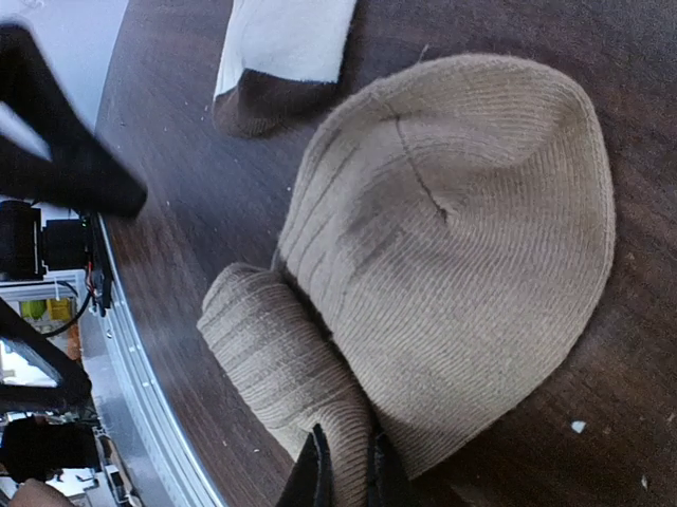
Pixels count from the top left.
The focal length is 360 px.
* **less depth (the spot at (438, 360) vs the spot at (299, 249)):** the spot at (438, 360)
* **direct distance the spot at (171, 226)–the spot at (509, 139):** 17.8 cm
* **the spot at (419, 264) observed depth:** 7.6 cm
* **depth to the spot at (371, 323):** 8.1 cm
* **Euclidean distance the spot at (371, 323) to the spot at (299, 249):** 3.2 cm
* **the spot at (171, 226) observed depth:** 18.6 cm
